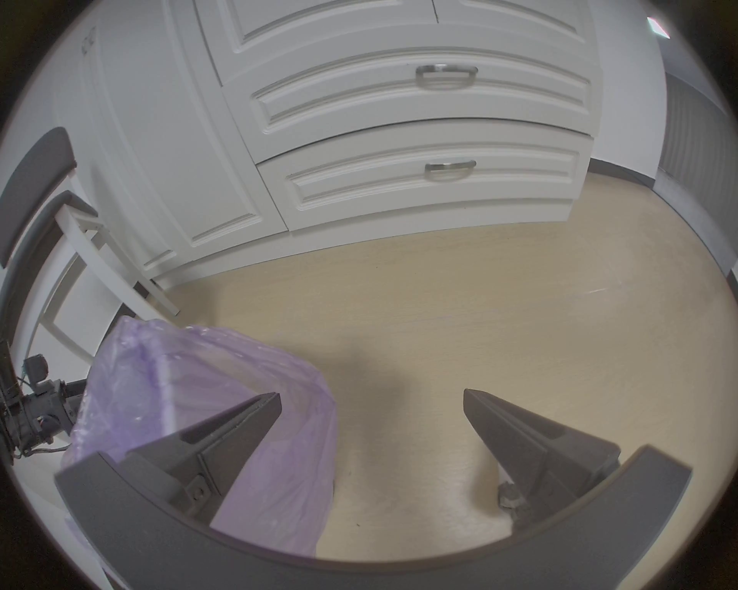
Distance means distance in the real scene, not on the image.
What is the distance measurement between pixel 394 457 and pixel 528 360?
0.239 meters

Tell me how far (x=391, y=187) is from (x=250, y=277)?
0.462 metres

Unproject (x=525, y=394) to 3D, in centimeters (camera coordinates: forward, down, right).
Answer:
(22.0, 13.9, 22.1)

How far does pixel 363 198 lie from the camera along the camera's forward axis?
41.8 cm

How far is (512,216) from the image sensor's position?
0.432 meters

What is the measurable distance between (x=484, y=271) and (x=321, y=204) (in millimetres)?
386

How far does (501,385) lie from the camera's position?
0.779ft

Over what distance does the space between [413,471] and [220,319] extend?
0.532 metres

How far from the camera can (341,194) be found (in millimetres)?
413

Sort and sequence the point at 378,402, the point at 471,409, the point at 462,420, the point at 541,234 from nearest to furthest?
the point at 471,409, the point at 462,420, the point at 378,402, the point at 541,234

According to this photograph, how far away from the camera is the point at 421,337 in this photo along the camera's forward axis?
0.316m

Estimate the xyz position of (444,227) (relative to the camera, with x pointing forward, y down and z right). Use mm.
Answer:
(480, -175, 194)

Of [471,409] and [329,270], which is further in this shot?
[329,270]

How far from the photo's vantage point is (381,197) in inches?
16.39

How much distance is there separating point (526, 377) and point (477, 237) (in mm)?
339

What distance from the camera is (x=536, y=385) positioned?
0.725 feet

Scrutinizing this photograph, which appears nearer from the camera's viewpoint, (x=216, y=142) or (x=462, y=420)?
(x=462, y=420)

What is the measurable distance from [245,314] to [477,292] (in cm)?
51.9

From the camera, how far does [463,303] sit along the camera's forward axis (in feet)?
1.112

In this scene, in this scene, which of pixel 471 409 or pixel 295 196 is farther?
pixel 295 196

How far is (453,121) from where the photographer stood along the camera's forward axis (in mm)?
279

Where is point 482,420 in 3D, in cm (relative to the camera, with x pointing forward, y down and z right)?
(7.4, 5.7, 5.1)

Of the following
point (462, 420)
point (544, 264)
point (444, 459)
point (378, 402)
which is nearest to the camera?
point (444, 459)
